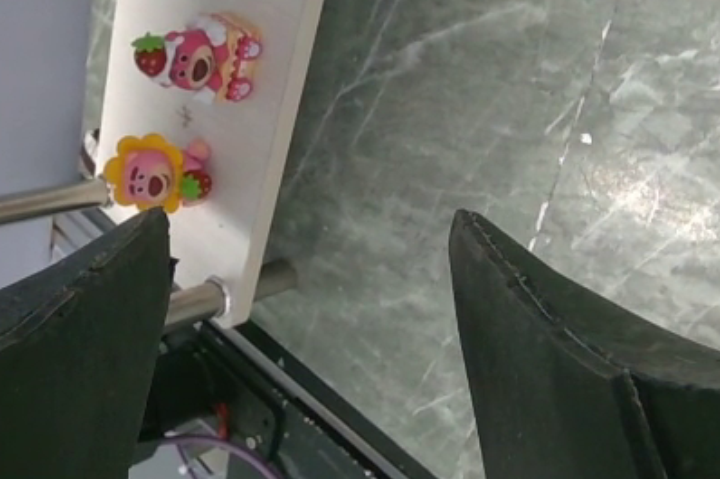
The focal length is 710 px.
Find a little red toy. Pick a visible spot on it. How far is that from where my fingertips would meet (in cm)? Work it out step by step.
Where the fingertips would meet: at (307, 227), depth: about 14.9 cm
Little red toy: at (205, 60), depth: about 42.0 cm
Forward = object depth - fingertip depth = 42.0 - 14.9 = 27.1 cm
Right of the fingertips: about -7.0 cm
Down from the fingertips: about -6.5 cm
Total distance = sqrt(forward^2 + right^2 + down^2) = sqrt(27.1^2 + (-7.0)^2 + (-6.5)^2) = 28.7 cm
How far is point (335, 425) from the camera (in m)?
0.542
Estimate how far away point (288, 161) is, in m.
0.533
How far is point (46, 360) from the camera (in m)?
0.086
